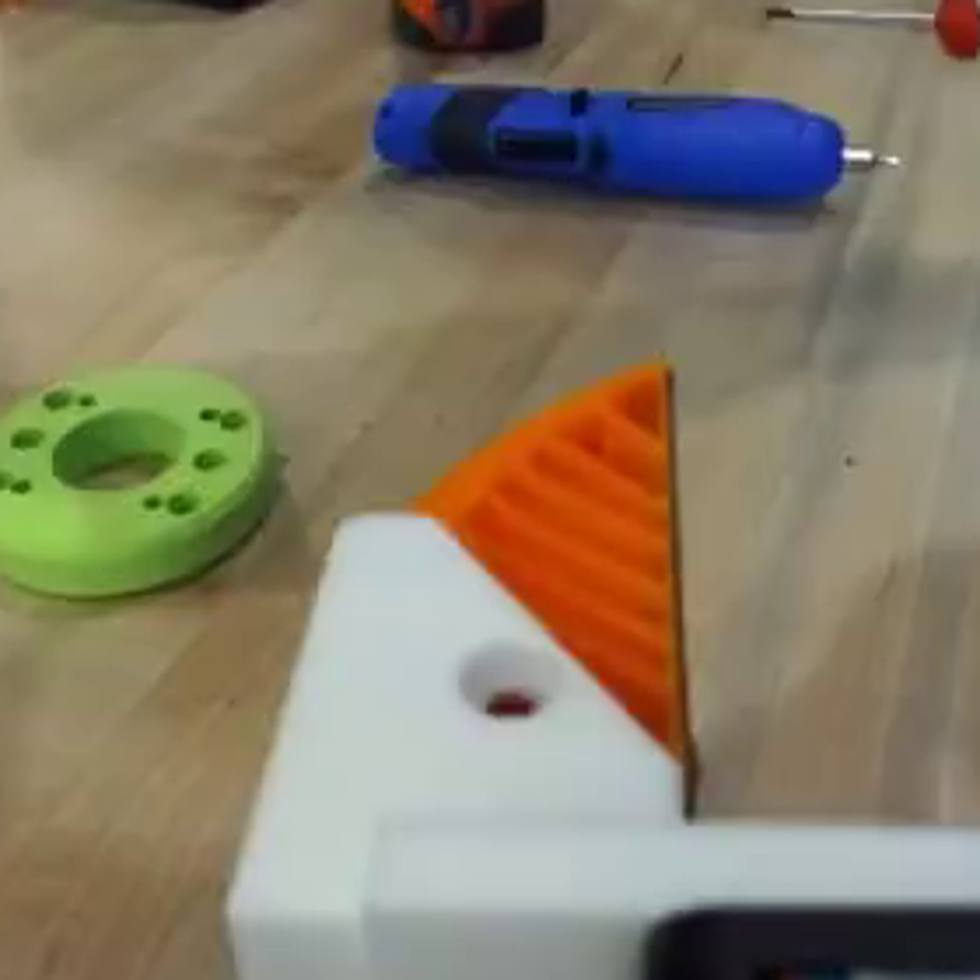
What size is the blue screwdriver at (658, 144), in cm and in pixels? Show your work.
Physical size ≈ 24.1 cm
Edge pixels: (375, 125), (892, 160)
Apparent size = √((892 − 375)² + (160 − 125)²) = 518 px
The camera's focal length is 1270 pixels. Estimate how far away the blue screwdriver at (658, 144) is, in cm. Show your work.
Depth = focal length × physical size ÷ apparent size = 1270 × 24.1 ÷ 518 = 59.1 cm
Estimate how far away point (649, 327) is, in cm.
49.0
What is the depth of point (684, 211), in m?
0.560
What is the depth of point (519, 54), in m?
0.684
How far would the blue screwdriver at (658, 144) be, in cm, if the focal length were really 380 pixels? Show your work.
Depth = focal length × physical size ÷ apparent size = 380 × 24.1 ÷ 518 = 17.7 cm
